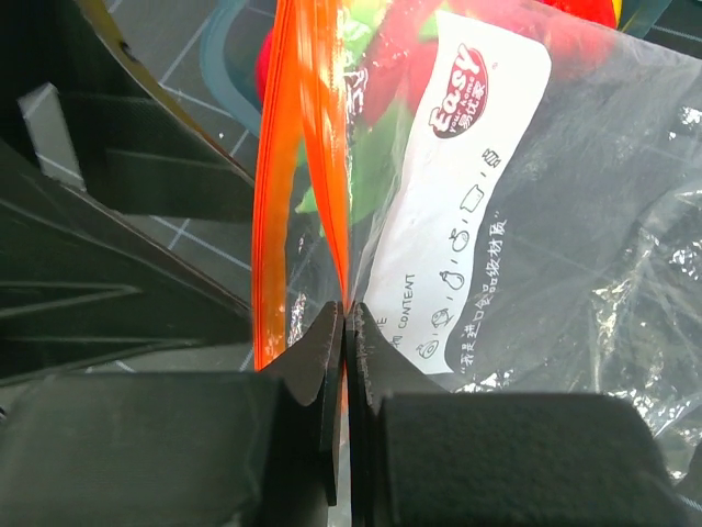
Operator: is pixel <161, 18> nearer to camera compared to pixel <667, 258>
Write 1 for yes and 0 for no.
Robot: 0
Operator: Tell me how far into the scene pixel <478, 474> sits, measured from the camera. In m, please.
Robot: 0.030
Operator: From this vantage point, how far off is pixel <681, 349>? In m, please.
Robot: 0.271
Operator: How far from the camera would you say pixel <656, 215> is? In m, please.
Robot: 0.295
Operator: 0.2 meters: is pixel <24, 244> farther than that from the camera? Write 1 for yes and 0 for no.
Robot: 0
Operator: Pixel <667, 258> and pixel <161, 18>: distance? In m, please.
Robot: 0.480
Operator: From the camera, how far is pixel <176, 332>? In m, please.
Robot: 0.128
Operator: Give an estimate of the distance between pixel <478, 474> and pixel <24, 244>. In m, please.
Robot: 0.114
